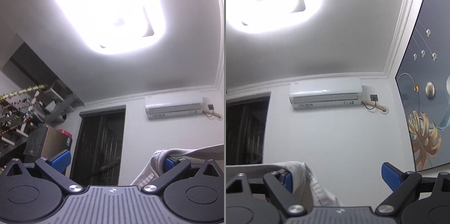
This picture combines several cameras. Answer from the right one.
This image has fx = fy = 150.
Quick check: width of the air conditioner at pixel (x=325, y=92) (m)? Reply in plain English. Somewhere near 0.33 m.
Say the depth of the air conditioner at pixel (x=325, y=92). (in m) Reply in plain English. I'd estimate 1.61 m.
